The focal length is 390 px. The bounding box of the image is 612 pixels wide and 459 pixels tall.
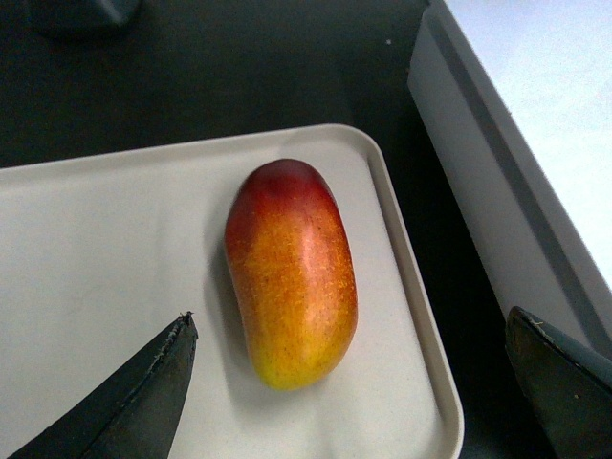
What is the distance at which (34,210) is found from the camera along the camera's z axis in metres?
0.25

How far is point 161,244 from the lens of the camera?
0.23 meters

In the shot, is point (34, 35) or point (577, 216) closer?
point (577, 216)

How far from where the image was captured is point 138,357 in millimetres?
81

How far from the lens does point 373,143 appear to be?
0.25 m

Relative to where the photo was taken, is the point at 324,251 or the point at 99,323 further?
the point at 99,323

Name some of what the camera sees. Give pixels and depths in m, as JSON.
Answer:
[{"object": "beige tray", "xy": [116, 249], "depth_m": 0.233}, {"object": "dark red mango", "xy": [292, 273], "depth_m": 0.165}]

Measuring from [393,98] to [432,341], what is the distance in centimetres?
18.6

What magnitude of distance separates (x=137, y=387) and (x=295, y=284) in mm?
95

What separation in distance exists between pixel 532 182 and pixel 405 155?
0.12m

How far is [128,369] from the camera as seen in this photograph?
0.08 meters

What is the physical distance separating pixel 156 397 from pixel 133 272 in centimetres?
16.4

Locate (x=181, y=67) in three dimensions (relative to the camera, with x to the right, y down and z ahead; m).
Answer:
(-0.111, -0.142, 0.317)

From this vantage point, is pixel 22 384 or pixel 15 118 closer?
pixel 22 384

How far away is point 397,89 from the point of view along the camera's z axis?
296mm

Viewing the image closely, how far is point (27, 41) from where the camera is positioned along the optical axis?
336 mm

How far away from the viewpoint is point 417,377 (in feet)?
0.63

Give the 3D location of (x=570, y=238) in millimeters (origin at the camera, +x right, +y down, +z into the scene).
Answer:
(93, 0, 139)
